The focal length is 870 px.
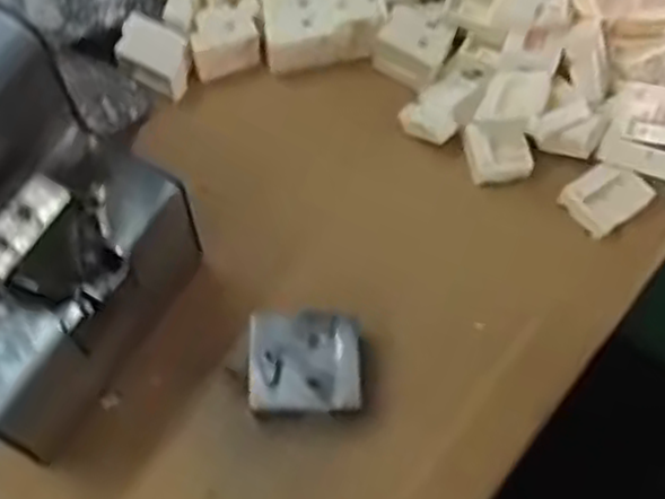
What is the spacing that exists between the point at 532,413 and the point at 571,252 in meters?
0.087

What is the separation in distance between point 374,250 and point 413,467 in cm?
10.9

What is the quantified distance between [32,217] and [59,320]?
43 millimetres

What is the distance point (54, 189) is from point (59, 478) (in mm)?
141

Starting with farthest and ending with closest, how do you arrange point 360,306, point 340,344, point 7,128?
point 360,306, point 340,344, point 7,128

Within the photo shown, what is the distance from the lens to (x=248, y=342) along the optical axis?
0.394m

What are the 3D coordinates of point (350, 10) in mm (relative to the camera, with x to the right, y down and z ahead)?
(9, -126, 463)

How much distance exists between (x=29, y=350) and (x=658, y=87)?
32.2cm

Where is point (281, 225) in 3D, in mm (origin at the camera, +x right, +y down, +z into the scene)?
(-26, -13, 451)

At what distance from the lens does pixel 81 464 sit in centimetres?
39.3

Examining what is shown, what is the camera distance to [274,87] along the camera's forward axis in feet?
1.534

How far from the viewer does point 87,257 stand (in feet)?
1.121

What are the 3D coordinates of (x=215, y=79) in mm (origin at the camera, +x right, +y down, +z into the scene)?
(-64, -93, 470)

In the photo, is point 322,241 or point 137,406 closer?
point 137,406

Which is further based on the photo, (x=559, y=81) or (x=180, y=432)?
(x=559, y=81)

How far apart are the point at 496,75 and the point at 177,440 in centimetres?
24.3

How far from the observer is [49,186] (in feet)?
1.087

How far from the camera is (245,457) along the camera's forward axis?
0.402m

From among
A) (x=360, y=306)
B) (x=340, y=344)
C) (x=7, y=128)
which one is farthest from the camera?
(x=360, y=306)

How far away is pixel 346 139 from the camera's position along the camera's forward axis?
464 mm

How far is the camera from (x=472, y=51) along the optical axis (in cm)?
46.3

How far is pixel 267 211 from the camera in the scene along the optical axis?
1.480 feet

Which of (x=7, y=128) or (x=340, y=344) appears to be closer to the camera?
(x=7, y=128)
